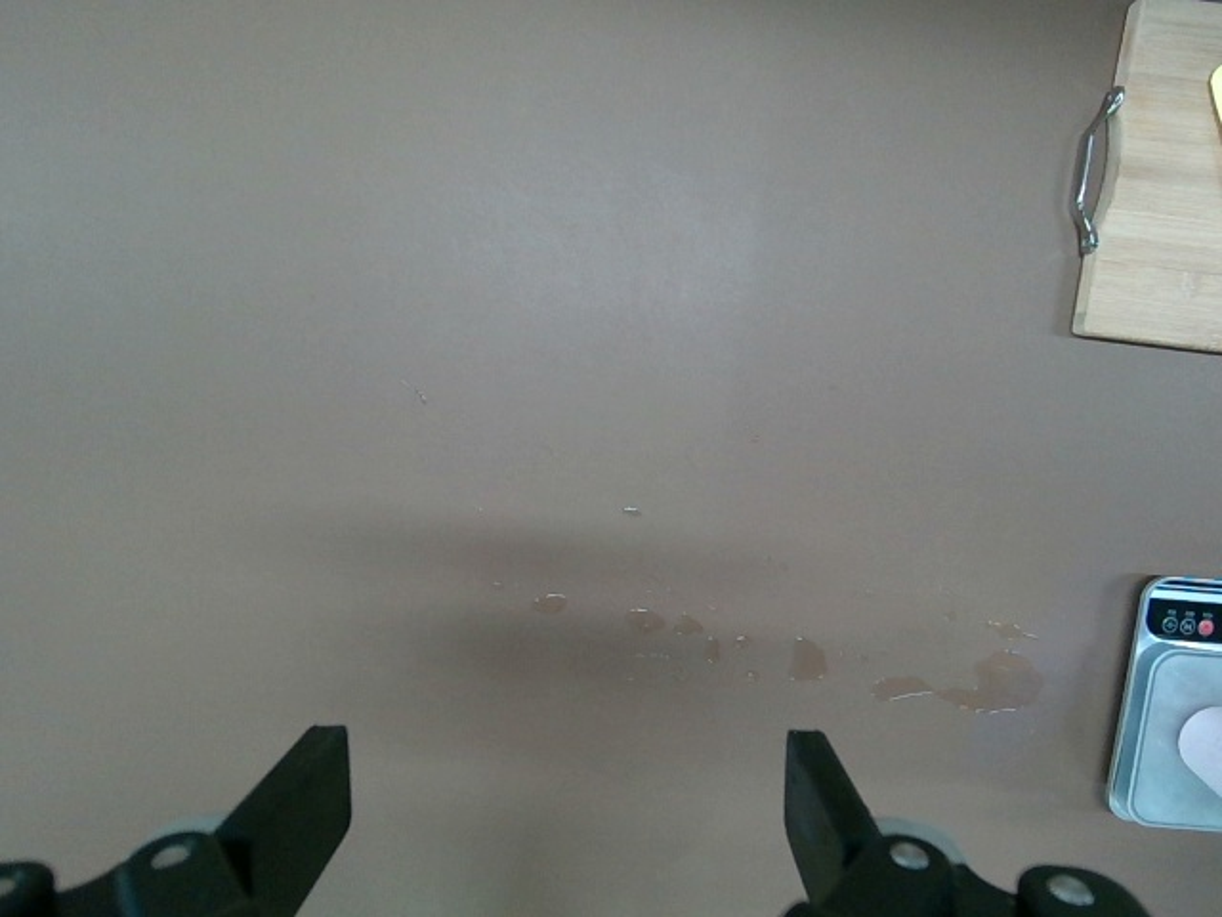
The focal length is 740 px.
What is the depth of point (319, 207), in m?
0.534
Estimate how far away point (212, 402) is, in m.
0.550
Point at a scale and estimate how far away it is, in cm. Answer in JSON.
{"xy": [1165, 784], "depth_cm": 57.2}
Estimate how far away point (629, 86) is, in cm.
52.8
